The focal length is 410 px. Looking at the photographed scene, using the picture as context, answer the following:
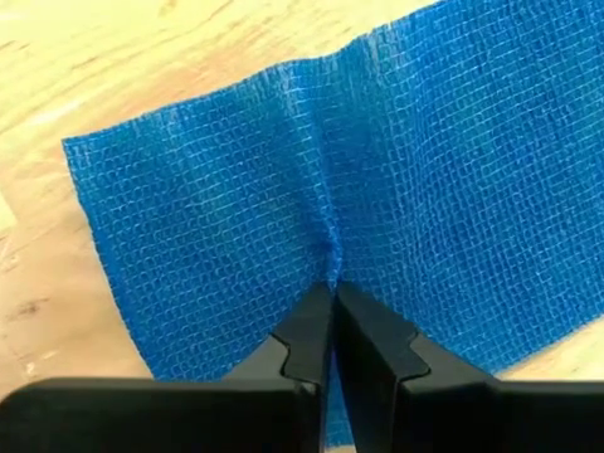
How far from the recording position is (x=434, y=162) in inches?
4.27

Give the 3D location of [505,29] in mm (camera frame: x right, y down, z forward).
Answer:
(54, -53, 109)

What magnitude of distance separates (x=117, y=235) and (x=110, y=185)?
1.2 centimetres

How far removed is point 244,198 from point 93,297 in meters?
0.05

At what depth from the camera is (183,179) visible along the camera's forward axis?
0.327ft

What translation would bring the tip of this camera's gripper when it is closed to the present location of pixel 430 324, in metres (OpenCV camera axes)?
(0.027, 0.007, 0.002)

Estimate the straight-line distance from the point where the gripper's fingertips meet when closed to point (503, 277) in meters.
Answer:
0.05

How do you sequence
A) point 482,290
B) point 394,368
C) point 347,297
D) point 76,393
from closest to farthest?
point 76,393 → point 394,368 → point 347,297 → point 482,290

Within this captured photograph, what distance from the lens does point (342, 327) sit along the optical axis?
8.9 centimetres

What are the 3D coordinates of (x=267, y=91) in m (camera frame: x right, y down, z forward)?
(-0.009, -0.033, 0.101)

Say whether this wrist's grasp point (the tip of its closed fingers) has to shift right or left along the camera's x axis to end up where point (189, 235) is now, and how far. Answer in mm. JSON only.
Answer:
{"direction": "left", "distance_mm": 36}

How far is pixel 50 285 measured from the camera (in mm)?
99

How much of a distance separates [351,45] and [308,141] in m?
0.03

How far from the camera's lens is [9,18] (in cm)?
9.0

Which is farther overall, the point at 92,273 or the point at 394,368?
the point at 92,273

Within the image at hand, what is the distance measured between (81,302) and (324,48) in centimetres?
8.9

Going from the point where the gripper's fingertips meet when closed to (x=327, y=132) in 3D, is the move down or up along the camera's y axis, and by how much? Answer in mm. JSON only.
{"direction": "up", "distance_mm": 44}

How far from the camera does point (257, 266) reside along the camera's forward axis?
0.10 metres

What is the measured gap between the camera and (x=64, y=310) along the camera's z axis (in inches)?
3.96

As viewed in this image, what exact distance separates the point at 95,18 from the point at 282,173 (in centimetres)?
5.6

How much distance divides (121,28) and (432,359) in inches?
3.80

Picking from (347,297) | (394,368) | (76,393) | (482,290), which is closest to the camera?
(76,393)

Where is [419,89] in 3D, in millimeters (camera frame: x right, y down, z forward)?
(30, -35, 106)

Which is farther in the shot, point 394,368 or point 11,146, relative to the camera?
point 11,146

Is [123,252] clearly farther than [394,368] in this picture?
Yes

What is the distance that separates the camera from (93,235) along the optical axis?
99 mm

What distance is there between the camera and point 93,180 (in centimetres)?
9.7
